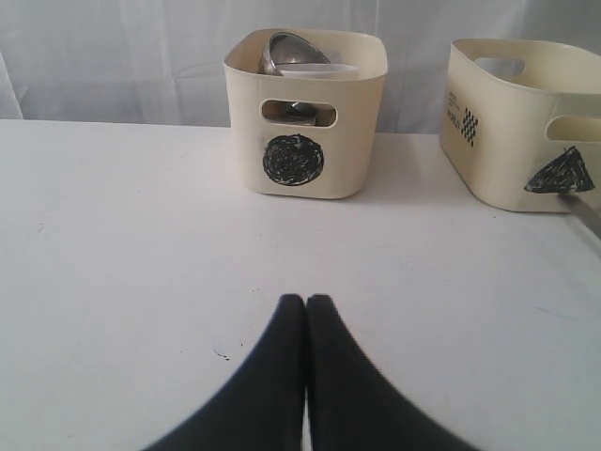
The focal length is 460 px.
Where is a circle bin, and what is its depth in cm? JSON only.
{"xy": [285, 157], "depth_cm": 56.2}
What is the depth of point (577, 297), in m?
0.437
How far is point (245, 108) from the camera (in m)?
0.547
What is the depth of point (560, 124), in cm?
62.4
